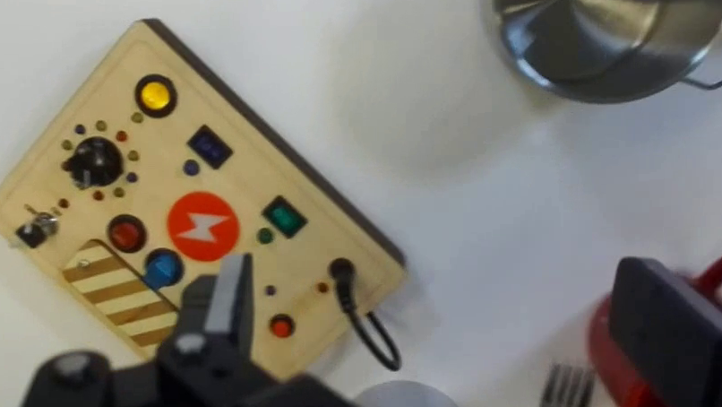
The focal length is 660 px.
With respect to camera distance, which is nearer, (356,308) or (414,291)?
(356,308)

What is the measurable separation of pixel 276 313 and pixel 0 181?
0.613 feet

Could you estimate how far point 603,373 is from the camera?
37.1cm

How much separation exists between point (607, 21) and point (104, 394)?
10.23 inches

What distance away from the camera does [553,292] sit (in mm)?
386

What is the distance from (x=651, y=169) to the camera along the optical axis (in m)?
0.364

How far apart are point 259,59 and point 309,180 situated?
0.240ft

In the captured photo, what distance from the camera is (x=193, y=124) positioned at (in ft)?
1.097

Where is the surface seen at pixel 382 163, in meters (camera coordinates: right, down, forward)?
(0.011, -0.022, 0.367)

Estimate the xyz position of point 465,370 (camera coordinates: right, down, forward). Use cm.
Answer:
(6.2, 10.1, 40.2)

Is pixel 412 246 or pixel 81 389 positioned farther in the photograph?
pixel 412 246

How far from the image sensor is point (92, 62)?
0.359 meters

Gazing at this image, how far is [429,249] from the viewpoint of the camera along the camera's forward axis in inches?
14.98

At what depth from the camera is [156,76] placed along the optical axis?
0.328m

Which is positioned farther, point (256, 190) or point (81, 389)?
point (256, 190)

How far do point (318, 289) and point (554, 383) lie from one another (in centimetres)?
15.6

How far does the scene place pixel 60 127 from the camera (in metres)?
0.339
